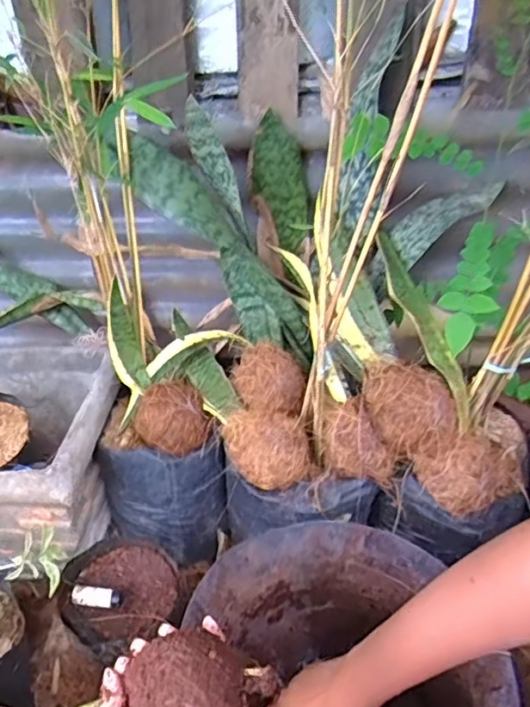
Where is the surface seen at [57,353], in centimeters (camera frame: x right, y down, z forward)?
(-32.0, 0.0, 85.7)

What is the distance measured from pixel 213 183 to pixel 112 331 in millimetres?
226

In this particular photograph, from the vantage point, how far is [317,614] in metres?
0.668

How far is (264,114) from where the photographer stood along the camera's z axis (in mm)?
740

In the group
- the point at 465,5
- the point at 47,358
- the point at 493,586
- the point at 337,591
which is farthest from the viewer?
the point at 47,358

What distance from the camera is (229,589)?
55.0 cm

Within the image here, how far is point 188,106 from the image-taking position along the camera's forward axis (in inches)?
25.84

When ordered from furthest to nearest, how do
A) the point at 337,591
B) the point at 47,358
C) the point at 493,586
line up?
the point at 47,358 → the point at 337,591 → the point at 493,586

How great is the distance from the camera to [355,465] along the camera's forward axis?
2.181 ft

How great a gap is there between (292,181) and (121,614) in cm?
57.1

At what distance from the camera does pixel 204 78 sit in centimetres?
75.1

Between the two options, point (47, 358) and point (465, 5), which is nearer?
point (465, 5)

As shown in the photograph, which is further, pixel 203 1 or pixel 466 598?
pixel 203 1

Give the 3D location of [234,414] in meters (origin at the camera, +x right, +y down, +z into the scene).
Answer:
(-0.039, 0.073, 0.694)

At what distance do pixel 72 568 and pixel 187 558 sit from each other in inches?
6.63

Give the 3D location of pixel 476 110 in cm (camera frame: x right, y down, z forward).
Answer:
(25.2, -29.6, 75.0)

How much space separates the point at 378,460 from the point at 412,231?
30.0cm

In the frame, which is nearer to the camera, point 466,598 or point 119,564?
point 466,598

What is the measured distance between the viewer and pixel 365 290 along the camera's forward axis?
70.9 centimetres

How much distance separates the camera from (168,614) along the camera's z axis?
24.23 inches

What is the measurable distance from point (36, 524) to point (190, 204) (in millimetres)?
437

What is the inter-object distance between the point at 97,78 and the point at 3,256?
1.243ft

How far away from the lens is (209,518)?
0.761 meters
